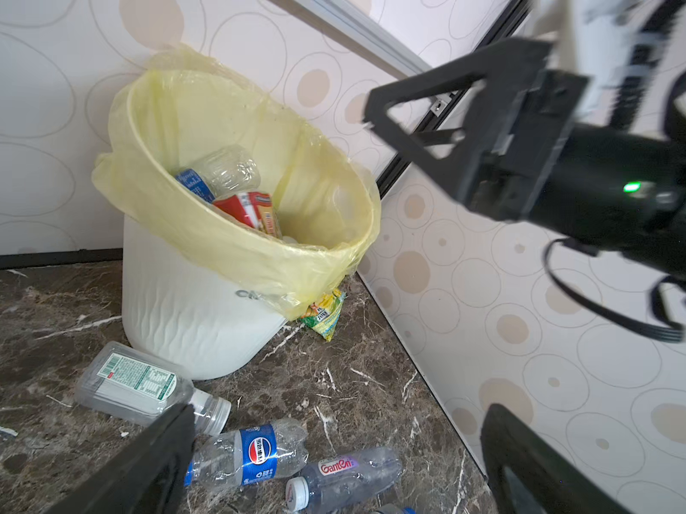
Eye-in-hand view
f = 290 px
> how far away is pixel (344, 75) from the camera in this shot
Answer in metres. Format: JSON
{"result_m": 0.473}
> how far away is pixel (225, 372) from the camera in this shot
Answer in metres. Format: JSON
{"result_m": 0.418}
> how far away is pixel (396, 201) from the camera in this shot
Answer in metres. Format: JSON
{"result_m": 0.763}
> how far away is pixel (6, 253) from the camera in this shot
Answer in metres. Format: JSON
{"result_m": 0.386}
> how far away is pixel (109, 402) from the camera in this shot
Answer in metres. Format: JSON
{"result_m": 0.306}
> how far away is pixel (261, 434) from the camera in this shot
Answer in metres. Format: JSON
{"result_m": 0.362}
